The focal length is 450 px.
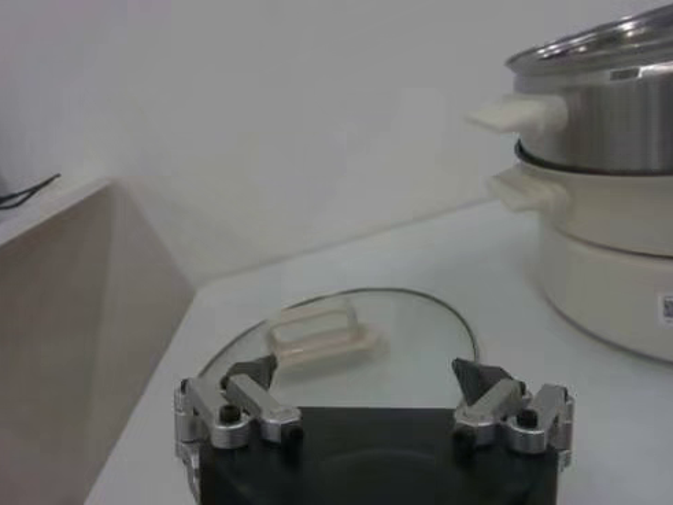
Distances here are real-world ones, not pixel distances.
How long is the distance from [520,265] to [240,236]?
0.408 m

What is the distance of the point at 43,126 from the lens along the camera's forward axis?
62.9 centimetres

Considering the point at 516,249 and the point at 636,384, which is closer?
the point at 636,384

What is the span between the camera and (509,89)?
2.040 ft

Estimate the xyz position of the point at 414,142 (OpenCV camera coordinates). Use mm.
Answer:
(113, -159, 649)

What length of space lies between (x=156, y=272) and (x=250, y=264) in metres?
0.148

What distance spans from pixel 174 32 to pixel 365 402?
0.519m

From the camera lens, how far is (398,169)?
66.3 centimetres

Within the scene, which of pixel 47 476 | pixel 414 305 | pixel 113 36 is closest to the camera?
pixel 414 305

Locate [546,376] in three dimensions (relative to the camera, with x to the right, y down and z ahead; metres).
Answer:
(0.160, 0.095, 0.338)

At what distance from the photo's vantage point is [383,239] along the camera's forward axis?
667 mm

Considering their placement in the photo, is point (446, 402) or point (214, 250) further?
point (214, 250)

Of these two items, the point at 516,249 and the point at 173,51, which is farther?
the point at 173,51

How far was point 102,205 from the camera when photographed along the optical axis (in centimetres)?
67.1

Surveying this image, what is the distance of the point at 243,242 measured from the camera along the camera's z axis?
2.304ft

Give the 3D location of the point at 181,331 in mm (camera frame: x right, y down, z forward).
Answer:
(-200, 102, 586)

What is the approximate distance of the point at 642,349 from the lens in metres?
0.316

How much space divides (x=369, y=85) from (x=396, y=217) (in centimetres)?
19.6

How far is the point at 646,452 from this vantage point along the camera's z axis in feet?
0.864

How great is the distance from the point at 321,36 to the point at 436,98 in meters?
0.177

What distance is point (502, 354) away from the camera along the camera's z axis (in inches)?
14.73

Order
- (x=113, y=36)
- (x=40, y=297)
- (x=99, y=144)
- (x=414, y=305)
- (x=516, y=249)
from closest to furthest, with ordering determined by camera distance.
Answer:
(x=414, y=305) → (x=516, y=249) → (x=113, y=36) → (x=99, y=144) → (x=40, y=297)

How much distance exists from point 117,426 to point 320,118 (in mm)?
655
